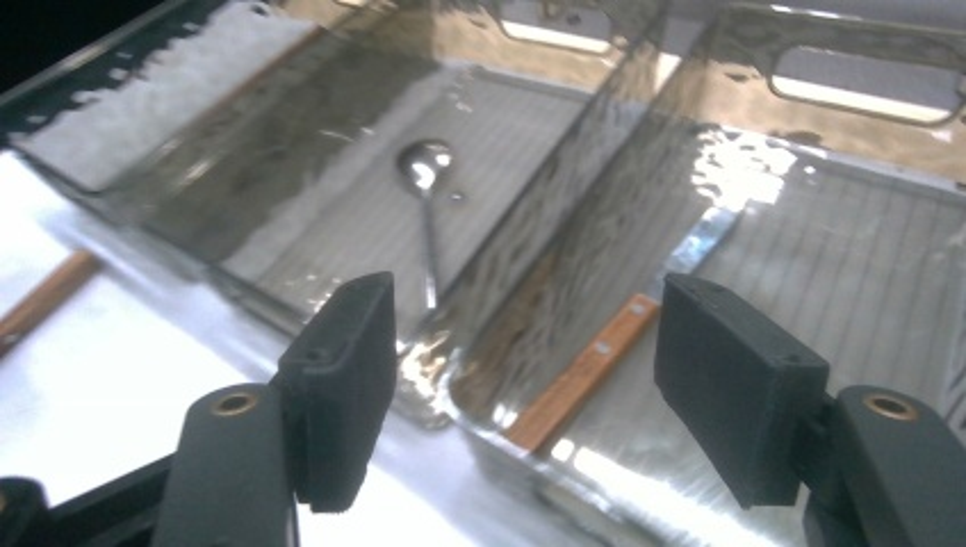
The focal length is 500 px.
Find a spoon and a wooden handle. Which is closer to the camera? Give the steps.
Spoon: pixel (424, 160), depth ≈ 32.2 cm
Wooden handle: pixel (534, 427), depth ≈ 20.3 cm
Depths: 20.3 < 32.2
Closer to the camera: wooden handle
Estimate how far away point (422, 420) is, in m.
0.216
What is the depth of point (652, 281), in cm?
25.2
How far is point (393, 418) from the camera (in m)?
0.230
